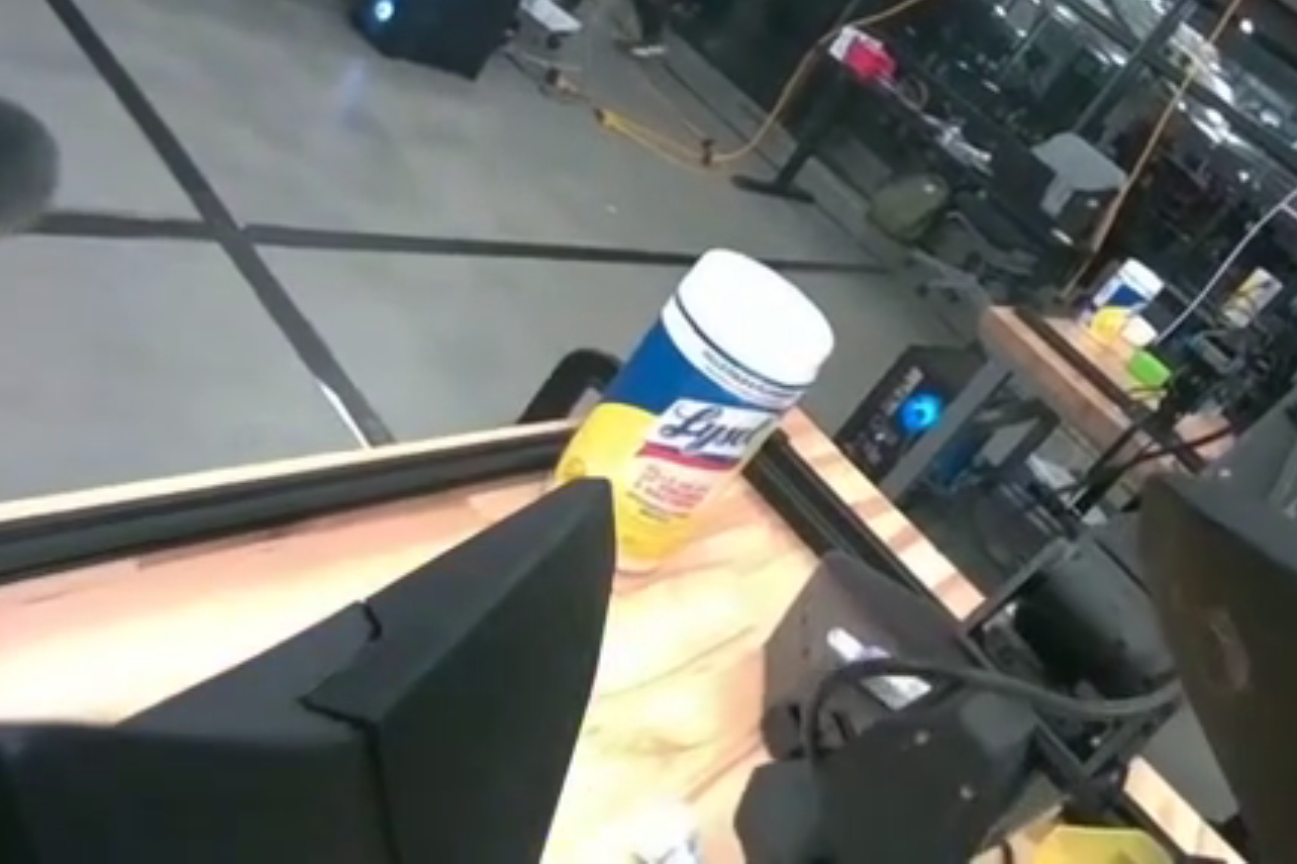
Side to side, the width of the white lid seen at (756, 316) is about 105 mm.
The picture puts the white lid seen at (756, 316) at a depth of 631 mm.
